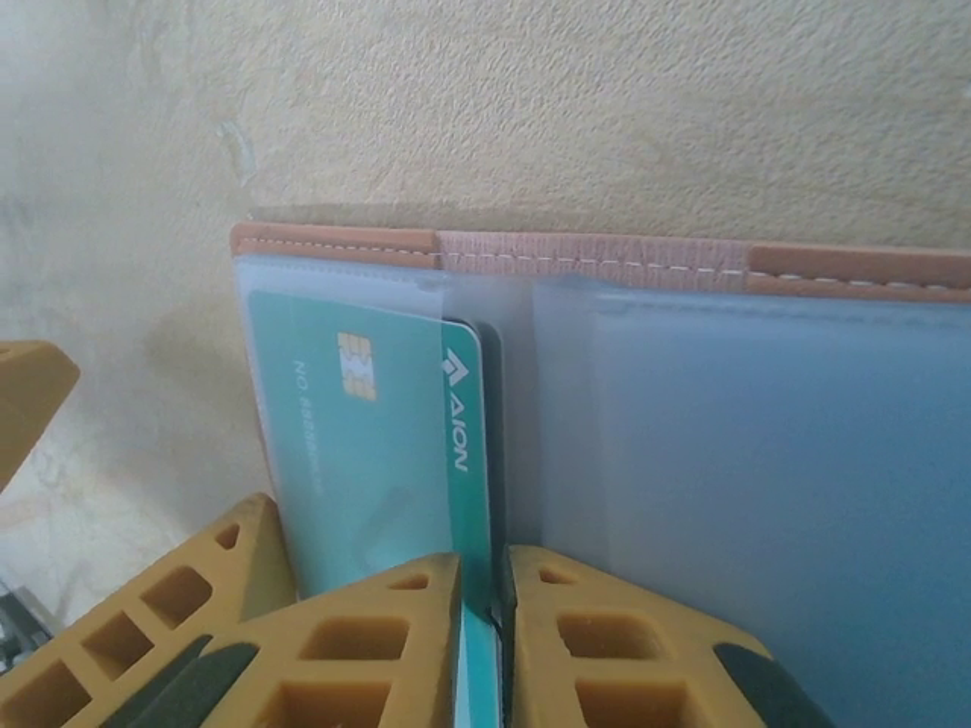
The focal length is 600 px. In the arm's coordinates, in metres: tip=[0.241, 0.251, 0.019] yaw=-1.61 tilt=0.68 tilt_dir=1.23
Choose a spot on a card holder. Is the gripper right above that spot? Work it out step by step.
Card holder: pixel (753, 455)
Going straight down, the gripper lands at: (486, 575)
Offset right in the picture ≈ 0.035 m
Offset up in the picture ≈ 0.029 m
Picture right, in the arm's axes = (cos(yaw), sin(yaw)) = (cos(-1.61), sin(-1.61)) = (-0.039, -0.999)
Picture up, in the arm's axes = (-sin(yaw), cos(yaw)) = (0.999, -0.039)
Move = offset right · picture right + offset up · picture up = 0.035 · (-0.039, -0.999) + 0.029 · (0.999, -0.039) = (0.028, -0.036) m
Goal = tip + move = (0.241, 0.251) + (0.028, -0.036) = (0.269, 0.215) m
Length of the move = √(0.028² + (-0.036)²) = 0.046 m
Lined up (within 0.02 m)? 0.046 ≥ 0.02, so no
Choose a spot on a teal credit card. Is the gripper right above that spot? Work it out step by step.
Teal credit card: pixel (372, 402)
Going straight down, the gripper lands at: (486, 575)
Offset right in the picture ≈ -0.022 m
Offset up in the picture ≈ 0.025 m
Picture right, in the arm's axes = (cos(yaw), sin(yaw)) = (cos(-1.61), sin(-1.61)) = (-0.039, -0.999)
Picture up, in the arm's axes = (-sin(yaw), cos(yaw)) = (0.999, -0.039)
Move = offset right · picture right + offset up · picture up = -0.022 · (-0.039, -0.999) + 0.025 · (0.999, -0.039) = (0.026, 0.021) m
Goal = tip + move = (0.241, 0.251) + (0.026, 0.021) = (0.267, 0.272) m
Length of the move = √(0.026² + 0.021²) = 0.033 m
Lined up (within 0.02 m)? 0.033 ≥ 0.02, so no
